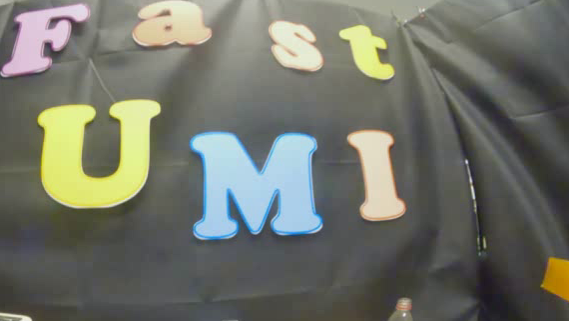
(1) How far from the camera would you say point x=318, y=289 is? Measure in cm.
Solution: 86.1 cm
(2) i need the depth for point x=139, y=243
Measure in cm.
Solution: 72.5 cm
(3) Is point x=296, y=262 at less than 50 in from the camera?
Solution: yes
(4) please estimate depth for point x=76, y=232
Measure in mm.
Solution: 671 mm
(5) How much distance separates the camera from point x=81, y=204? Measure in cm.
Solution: 68.7 cm
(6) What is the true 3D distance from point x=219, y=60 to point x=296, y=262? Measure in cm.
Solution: 72.5 cm
